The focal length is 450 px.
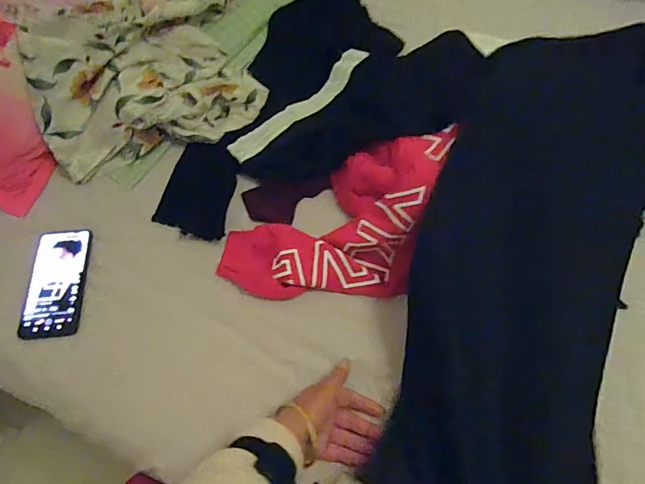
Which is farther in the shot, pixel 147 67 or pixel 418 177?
pixel 147 67

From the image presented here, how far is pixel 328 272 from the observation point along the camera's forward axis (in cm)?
62.2

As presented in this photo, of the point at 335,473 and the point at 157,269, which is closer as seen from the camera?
the point at 335,473

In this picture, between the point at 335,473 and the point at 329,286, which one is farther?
the point at 329,286

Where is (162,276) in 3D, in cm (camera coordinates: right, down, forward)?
(-23.1, 4.7, 63.6)

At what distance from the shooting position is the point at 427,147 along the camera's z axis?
612 mm

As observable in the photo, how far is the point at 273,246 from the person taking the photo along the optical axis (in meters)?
0.647

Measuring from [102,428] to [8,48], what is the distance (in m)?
0.525

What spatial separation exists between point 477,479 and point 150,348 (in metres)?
0.404

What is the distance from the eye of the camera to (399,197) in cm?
58.7

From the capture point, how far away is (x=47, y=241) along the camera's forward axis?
2.116 ft

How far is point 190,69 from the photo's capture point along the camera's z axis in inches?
29.04

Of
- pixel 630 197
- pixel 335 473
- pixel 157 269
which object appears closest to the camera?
pixel 335 473

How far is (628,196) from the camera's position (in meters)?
0.567

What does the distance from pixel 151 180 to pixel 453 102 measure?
0.469m

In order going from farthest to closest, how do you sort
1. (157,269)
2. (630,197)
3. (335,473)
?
(157,269)
(630,197)
(335,473)

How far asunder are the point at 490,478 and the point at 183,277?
42.4 cm

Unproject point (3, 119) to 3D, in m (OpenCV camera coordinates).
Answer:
(-0.491, -0.187, 0.631)

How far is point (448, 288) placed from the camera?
52.8 centimetres

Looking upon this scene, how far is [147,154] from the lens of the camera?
699mm

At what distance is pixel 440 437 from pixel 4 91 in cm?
73.4

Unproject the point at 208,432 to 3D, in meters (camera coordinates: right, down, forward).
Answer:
(-0.143, 0.231, 0.575)

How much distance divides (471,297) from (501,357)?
63mm
